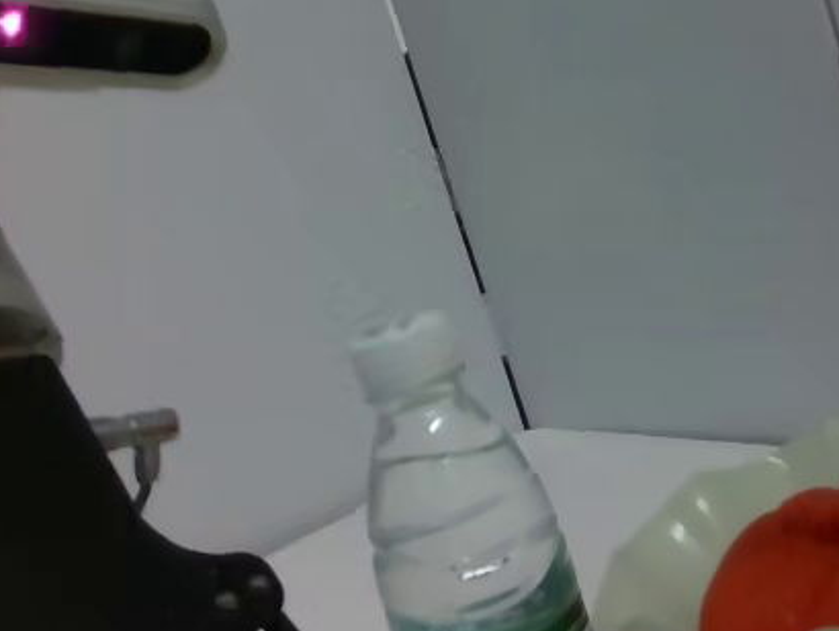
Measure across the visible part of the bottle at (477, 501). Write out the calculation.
Physical size ≈ 5.3 cm
Opposite edges: (372, 535), (539, 482)
Size in pixels = √((539 - 372)² + (535 - 482)²) = 175 px
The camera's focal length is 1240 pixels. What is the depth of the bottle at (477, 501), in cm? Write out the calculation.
Depth = focal length × physical size / size in pixels = 1240 × 5.3 / 175 = 37.6 cm
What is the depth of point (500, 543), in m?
0.37
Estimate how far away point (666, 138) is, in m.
0.72
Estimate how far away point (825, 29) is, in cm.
60.9
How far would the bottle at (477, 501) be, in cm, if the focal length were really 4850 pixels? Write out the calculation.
Depth = focal length × physical size / size in pixels = 4850 × 5.3 / 175 = 146.9 cm
